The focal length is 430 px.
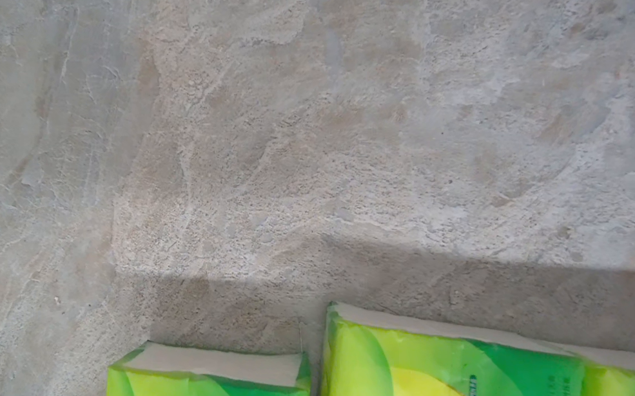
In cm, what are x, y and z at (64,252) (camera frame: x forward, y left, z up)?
(24.1, 15.8, -3.1)

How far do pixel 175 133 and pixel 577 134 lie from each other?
217 millimetres

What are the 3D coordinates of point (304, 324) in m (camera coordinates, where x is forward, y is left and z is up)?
(0.247, 0.009, -0.069)

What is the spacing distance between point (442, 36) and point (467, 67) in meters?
0.021

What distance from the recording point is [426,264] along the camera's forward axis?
0.834ft

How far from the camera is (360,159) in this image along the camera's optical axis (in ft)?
0.848

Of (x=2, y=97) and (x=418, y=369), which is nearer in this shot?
(x=418, y=369)

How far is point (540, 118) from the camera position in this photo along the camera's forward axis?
0.873ft

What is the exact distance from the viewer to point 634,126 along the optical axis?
26.8cm

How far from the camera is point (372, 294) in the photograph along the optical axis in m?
0.251

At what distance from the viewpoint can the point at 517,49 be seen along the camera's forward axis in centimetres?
26.9

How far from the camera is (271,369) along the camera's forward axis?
0.687 ft

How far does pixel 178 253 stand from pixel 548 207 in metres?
0.202

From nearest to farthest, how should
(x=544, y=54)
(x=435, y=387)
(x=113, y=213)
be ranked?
(x=435, y=387)
(x=113, y=213)
(x=544, y=54)

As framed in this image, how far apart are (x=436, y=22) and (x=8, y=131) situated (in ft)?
0.871

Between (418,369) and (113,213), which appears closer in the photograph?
(418,369)

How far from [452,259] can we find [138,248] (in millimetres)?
179

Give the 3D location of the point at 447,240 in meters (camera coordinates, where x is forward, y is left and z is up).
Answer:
(0.256, -0.066, -0.024)

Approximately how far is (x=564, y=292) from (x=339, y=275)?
0.373 feet

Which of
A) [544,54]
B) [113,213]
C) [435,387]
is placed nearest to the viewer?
[435,387]

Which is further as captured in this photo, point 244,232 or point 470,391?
point 244,232

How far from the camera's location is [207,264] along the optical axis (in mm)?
247

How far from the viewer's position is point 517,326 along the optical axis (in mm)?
254
